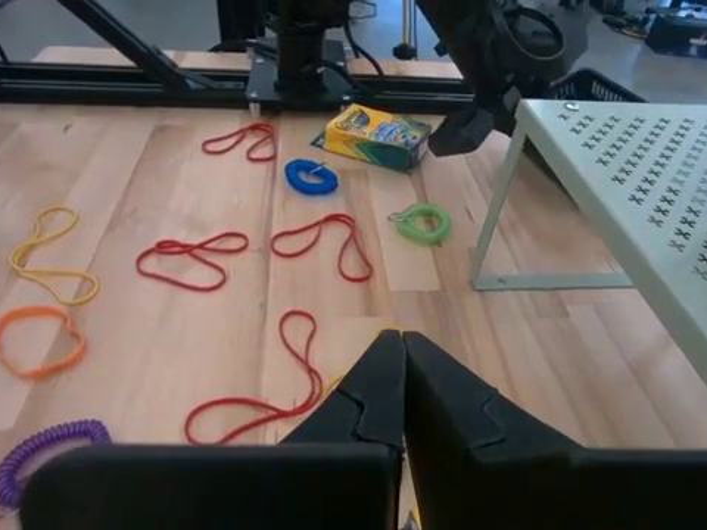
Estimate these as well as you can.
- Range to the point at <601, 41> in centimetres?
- 339 centimetres
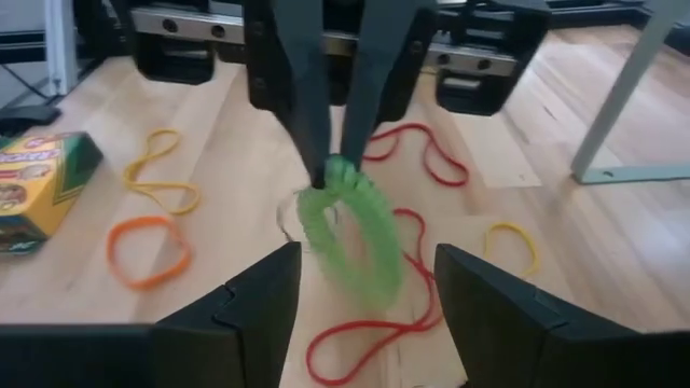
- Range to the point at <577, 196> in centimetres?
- 25 centimetres
